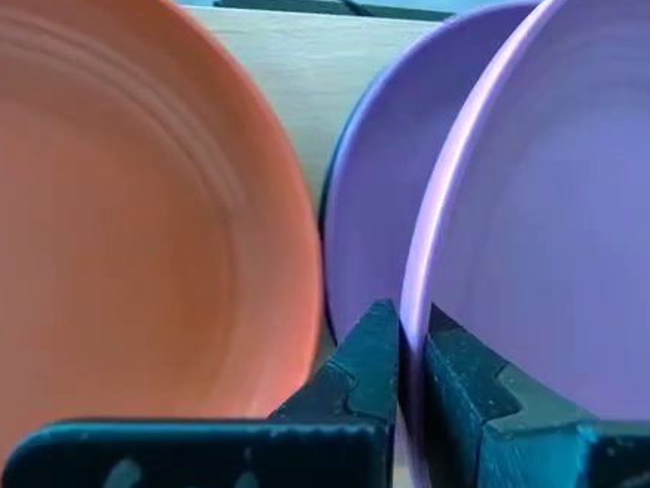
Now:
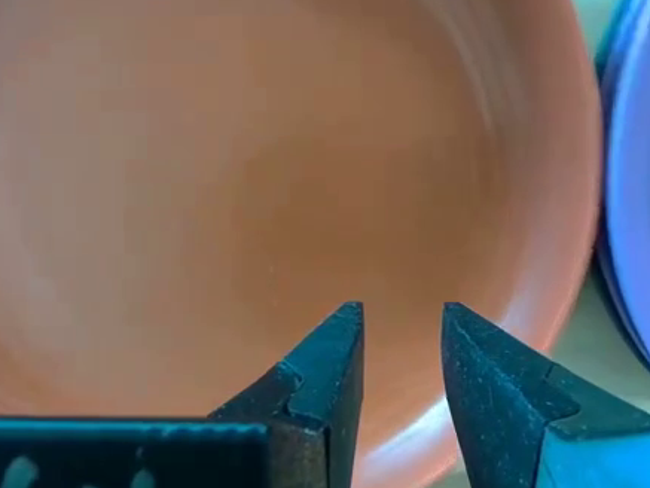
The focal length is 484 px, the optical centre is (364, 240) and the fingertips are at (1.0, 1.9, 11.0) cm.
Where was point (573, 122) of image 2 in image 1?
[292, 223]
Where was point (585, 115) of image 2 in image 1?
[301, 213]
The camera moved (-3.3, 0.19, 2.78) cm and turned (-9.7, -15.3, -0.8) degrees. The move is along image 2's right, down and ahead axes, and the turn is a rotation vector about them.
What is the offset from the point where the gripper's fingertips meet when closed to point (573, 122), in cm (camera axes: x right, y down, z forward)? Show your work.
Match in image 1: (292, 223)
Lens distortion: small
Without the rotation = (292, 223) rotated by (9.7, 15.3, 0.8) degrees = (423, 139)
Shift in x = 423 - 573 = -150 px
Pixels from centre = 423 - 364 = 59 px
Depth = (focal length * move right - pixels from centre * move ahead) / shift = (484 * (-3.3) - 59 * 2.78) / (-150) = (-1597.2 - 164.02) / (-150) = -1761.22 / (-150) = 11.7 cm
Right of the camera = (x - centre x) * depth / focal length = (573 - 364) * 11.7 / 484 = 5.1 cm
Down from the camera = (y - centre y) * depth / focal length = (122 - 240) * 11.7 / 484 = -2.9 cm
Offset = (right, down, depth) - fingertips = (5.1, -2.9, 11.7) - (1.0, 1.9, 11.0) = (4.1, -4.8, 0.7) cm
Between the fingers? no
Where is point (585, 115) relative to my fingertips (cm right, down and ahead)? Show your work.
Match in image 1: (301, 213)
Lens distortion: small
Without the rotation = (301, 213) rotated by (9.7, 15.3, 0.8) degrees = (432, 129)
Shift in x = 432 - 585 = -153 px
Pixels from centre = 432 - 364 = 68 px
Depth = (focal length * move right - pixels from centre * move ahead) / shift = (484 * (-3.3) - 68 * 2.78) / (-153) = (-1597.2 - 189.04) / (-153) = -1786.24 / (-153) = 11.7 cm
Right of the camera = (x - centre x) * depth / focal length = (585 - 364) * 11.7 / 484 = 5.3 cm
Down from the camera = (y - centre y) * depth / focal length = (115 - 240) * 11.7 / 484 = -3.0 cm
Offset = (right, down, depth) - fingertips = (5.3, -3.0, 11.7) - (1.0, 1.9, 11.0) = (4.3, -4.9, 0.7) cm
Between the fingers? no
